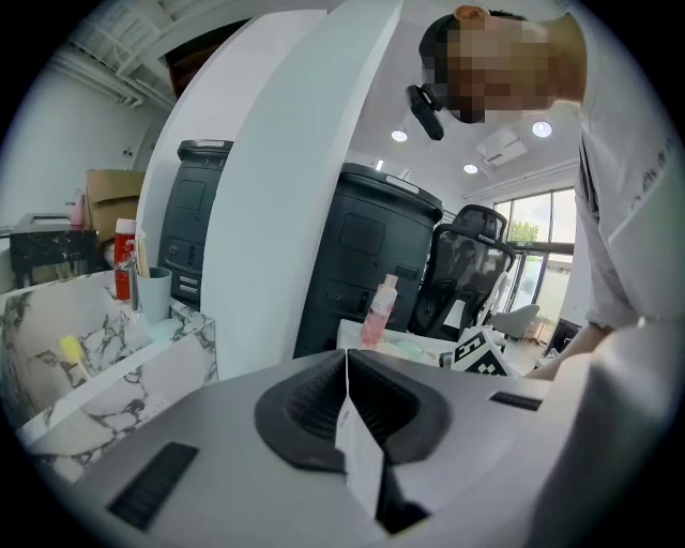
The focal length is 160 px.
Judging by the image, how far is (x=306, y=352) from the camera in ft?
2.09

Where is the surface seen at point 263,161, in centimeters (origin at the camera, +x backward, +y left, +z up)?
(-25.4, 15.0, 21.3)

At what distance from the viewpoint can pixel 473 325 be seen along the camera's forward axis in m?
0.81

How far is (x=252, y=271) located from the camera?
286 mm

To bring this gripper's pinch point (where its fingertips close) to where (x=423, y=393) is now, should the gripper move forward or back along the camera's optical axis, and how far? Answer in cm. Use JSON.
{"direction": "back", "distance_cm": 5.6}

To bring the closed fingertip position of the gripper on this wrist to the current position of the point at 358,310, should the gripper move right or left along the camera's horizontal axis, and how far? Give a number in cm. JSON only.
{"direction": "right", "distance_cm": 5.2}

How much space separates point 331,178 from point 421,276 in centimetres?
54.2

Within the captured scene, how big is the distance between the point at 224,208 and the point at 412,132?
20.544 feet

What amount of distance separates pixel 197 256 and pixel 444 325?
1.27m

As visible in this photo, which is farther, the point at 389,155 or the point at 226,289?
the point at 389,155

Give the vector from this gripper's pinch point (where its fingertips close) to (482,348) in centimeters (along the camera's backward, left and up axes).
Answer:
(-5.4, -17.8, -4.8)

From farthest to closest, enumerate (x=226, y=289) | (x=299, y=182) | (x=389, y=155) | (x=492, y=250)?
(x=389, y=155)
(x=492, y=250)
(x=226, y=289)
(x=299, y=182)

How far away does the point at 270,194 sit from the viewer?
0.26m

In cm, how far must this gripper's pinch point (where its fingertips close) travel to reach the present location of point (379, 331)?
33.7

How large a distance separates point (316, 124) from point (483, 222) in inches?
34.37

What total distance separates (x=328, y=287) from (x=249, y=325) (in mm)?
333

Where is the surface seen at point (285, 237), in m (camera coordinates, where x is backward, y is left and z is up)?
(-0.276, 0.103, 0.064)

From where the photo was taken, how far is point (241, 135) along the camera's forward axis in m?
0.24

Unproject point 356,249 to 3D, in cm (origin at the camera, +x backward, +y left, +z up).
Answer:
(-58.6, -5.2, 8.3)

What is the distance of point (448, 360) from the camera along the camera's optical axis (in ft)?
0.67

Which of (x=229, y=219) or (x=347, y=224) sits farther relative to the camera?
(x=347, y=224)

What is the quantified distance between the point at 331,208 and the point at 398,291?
421 millimetres

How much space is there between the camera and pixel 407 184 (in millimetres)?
504

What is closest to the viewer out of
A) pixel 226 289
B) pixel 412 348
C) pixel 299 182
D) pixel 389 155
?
pixel 299 182

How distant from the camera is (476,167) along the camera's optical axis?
3.85m

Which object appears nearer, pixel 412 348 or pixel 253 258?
pixel 253 258

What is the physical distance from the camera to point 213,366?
309 mm
